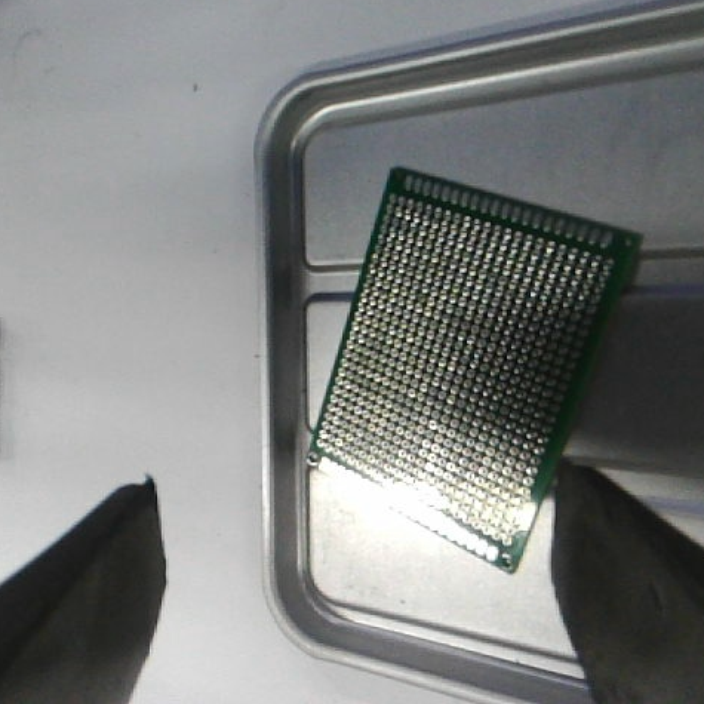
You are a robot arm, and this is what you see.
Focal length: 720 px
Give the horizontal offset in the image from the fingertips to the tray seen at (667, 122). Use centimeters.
From here, 6.4 centimetres to the right.
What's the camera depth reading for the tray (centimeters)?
Somewhere near 14.9 centimetres.
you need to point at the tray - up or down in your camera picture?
The answer is up.
